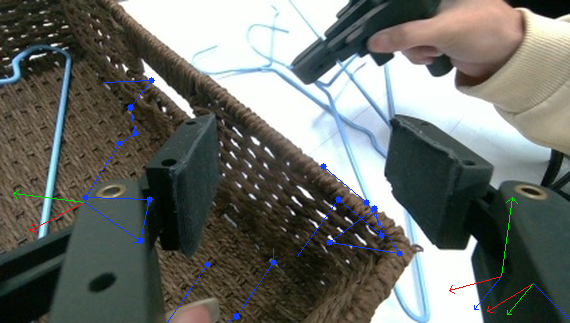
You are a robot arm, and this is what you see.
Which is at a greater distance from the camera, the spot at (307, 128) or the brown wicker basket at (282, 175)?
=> The spot at (307, 128).
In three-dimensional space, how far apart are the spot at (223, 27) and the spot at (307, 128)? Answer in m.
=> 0.211 metres.
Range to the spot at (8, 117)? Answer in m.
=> 0.266 metres.
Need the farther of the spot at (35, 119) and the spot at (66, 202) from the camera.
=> The spot at (35, 119).
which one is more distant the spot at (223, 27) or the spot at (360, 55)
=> The spot at (223, 27).
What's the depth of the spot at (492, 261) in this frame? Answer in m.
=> 0.072 metres.
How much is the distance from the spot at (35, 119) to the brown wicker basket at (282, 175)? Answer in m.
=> 0.258 metres.
